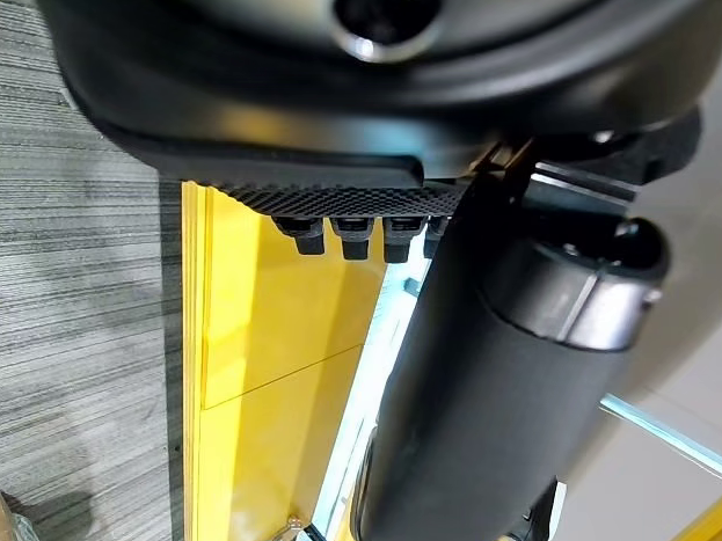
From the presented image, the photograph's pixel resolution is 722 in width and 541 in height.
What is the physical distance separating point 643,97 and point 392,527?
102mm

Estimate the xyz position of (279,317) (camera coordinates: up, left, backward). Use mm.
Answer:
(-97, 163, -716)

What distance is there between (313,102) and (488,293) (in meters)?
0.042

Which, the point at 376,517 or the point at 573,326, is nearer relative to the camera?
the point at 573,326

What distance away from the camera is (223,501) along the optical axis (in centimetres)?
84.6

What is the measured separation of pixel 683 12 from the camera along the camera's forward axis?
4.2cm

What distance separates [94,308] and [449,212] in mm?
806

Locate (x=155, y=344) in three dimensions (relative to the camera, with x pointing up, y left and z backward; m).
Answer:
(-0.170, 0.464, -0.822)

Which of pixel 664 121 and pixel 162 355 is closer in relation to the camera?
pixel 664 121

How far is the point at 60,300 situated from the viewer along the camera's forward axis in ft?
2.140

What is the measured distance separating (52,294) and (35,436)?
0.324 meters

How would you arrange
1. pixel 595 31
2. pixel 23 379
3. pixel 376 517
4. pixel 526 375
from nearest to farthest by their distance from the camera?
pixel 595 31, pixel 526 375, pixel 376 517, pixel 23 379

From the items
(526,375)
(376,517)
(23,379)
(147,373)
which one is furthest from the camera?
(147,373)

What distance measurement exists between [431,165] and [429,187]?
0.018 meters

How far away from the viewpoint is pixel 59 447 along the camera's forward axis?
2.514 ft

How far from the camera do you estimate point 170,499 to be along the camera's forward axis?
1.089 meters

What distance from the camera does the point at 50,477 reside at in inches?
30.54

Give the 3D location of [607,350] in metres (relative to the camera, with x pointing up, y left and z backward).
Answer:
(-0.015, -0.045, -0.061)

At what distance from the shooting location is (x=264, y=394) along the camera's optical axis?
78.5 centimetres

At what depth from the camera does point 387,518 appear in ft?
0.281

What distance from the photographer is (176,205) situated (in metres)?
0.712

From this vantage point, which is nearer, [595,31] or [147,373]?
[595,31]

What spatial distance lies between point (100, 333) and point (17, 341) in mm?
119
